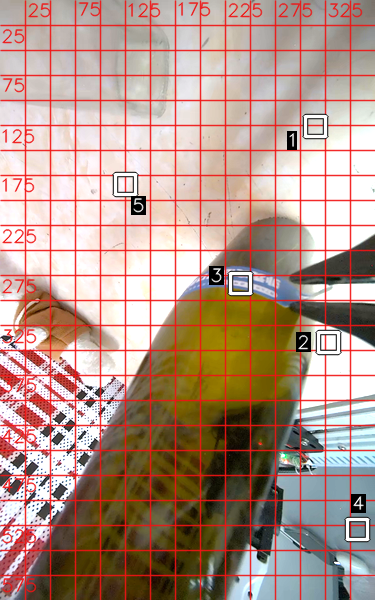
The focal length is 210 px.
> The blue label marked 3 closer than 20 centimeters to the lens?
yes
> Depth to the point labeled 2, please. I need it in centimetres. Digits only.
25.4
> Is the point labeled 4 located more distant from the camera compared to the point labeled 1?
yes
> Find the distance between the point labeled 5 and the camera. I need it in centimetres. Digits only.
25.6
